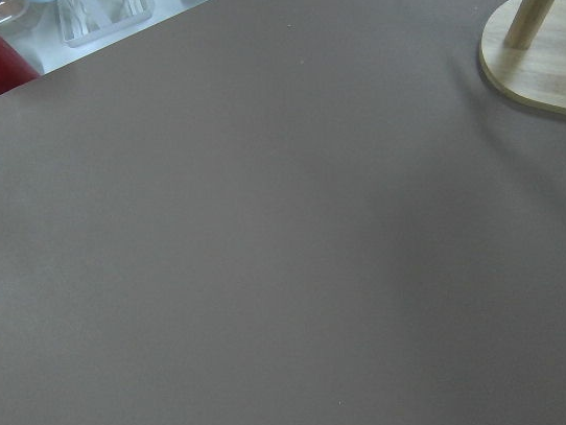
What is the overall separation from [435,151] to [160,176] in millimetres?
276

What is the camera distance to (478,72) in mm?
488

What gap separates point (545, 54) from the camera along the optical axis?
0.48 m

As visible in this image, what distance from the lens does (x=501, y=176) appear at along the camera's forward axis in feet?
1.49

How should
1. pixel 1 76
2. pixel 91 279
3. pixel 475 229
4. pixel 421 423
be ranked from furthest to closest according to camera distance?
pixel 1 76 > pixel 91 279 > pixel 475 229 > pixel 421 423

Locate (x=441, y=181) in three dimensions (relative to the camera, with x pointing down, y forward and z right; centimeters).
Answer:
(-2.9, 45.9, 14.8)

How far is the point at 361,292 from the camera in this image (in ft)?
1.44

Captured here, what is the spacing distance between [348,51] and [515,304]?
0.30m

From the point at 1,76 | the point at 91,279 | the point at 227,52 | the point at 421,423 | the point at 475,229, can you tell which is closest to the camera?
the point at 421,423

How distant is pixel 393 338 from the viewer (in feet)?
1.38

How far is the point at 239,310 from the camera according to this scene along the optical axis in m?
0.45

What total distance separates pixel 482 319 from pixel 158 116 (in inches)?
14.87

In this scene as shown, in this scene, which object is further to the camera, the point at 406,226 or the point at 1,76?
the point at 1,76

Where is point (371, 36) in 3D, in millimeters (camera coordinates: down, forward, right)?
(-187, 518, 93)

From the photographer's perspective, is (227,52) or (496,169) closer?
(496,169)

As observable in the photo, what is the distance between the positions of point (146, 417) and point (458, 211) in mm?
338

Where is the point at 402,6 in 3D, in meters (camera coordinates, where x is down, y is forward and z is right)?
(-0.220, 0.524, 0.127)

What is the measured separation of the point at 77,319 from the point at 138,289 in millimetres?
66

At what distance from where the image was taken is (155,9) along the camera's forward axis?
0.70 metres

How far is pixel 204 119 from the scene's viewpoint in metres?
0.52

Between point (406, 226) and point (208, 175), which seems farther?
point (208, 175)

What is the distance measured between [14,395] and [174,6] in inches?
21.25

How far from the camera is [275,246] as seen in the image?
0.46m
